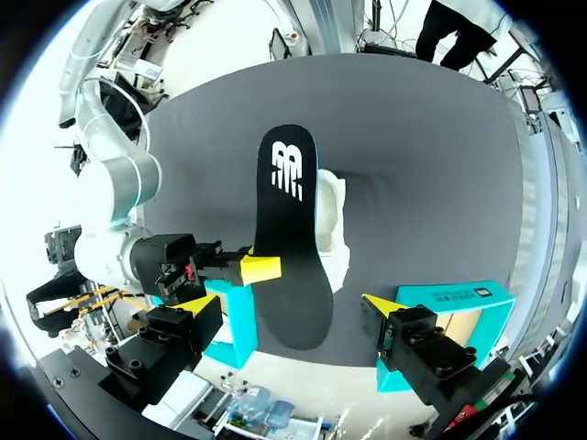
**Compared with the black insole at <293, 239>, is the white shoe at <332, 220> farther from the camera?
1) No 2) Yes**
2) Yes

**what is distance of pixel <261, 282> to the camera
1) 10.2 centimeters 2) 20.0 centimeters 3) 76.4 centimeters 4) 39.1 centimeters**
2) 20.0 centimeters

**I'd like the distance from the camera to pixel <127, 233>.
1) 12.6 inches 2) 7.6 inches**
2) 7.6 inches

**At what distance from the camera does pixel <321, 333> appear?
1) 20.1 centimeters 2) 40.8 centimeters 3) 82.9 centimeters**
1) 20.1 centimeters

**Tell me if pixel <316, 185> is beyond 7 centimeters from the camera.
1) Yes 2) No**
1) Yes

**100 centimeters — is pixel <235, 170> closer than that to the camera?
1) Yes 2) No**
1) Yes

